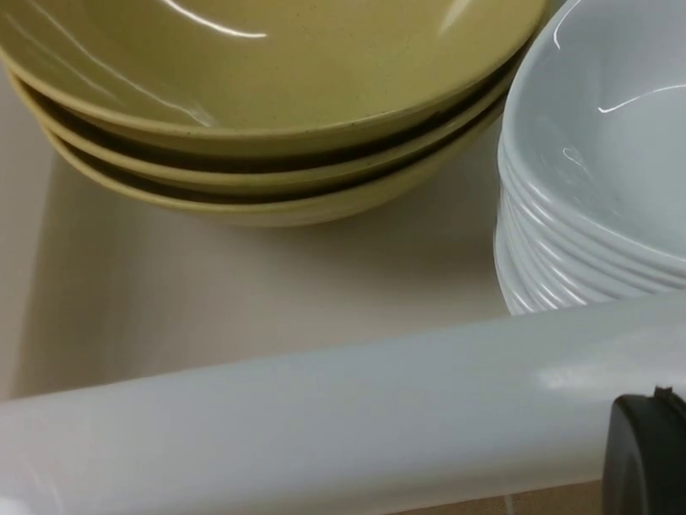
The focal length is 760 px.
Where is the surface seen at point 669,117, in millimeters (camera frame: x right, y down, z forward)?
(109, -47, 249)

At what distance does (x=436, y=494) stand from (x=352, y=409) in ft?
0.07

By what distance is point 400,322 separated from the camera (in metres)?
0.32

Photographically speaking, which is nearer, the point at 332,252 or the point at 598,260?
the point at 598,260

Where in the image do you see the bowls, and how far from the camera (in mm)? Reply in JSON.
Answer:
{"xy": [259, 54], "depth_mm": 382}

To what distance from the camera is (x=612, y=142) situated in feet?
0.80

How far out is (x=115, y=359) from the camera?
33.8 centimetres

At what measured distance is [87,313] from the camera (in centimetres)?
35.5

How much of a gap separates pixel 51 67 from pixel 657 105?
0.744ft

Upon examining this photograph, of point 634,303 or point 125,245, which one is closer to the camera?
point 634,303

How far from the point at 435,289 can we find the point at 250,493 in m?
0.20

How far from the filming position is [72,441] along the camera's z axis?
6.06 inches

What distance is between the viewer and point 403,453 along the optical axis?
142 millimetres

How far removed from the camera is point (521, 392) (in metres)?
0.14

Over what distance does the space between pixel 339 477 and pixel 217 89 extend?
263 millimetres

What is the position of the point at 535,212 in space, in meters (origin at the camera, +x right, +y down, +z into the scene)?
(0.055, -0.013, 0.216)

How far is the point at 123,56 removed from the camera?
1.149 feet

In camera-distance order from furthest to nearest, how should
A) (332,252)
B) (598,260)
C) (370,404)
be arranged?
(332,252) → (598,260) → (370,404)
